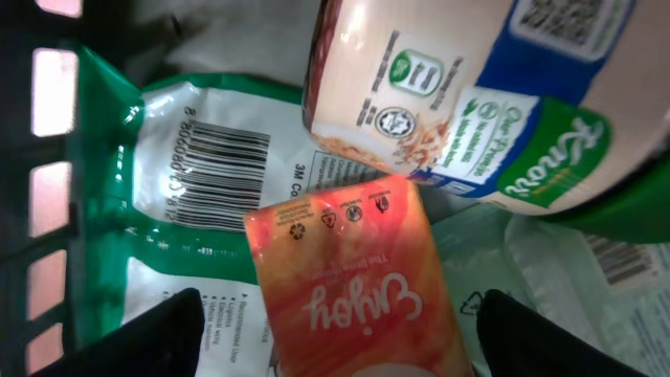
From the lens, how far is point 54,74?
3.86 inches

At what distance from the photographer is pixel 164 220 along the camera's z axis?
122 mm

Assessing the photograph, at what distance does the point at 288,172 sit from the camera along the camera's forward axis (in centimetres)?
11.6

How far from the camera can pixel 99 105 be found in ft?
0.362

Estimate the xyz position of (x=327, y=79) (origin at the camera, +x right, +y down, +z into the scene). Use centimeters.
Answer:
(-0.2, -2.1, 6.5)

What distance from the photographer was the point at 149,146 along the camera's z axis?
0.374 ft

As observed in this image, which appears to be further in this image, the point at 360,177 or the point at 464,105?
the point at 360,177

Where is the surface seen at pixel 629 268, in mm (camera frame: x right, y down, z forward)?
(91, 25, 105)

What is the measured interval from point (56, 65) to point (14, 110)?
0.017 metres

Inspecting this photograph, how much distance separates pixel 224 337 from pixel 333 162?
0.280 ft

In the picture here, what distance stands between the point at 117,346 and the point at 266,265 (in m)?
0.038

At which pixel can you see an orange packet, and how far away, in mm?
(351, 283), 92 mm

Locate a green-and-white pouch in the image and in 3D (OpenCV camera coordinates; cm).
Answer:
[199,178], at (-4.7, -0.4, 11.6)

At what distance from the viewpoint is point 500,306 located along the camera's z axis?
0.269 feet

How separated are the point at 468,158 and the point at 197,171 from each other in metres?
0.088

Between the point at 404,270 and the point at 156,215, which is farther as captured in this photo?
the point at 156,215

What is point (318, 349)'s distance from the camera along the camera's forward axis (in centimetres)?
9.1

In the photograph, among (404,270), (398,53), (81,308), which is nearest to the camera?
(398,53)

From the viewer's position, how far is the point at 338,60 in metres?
0.062
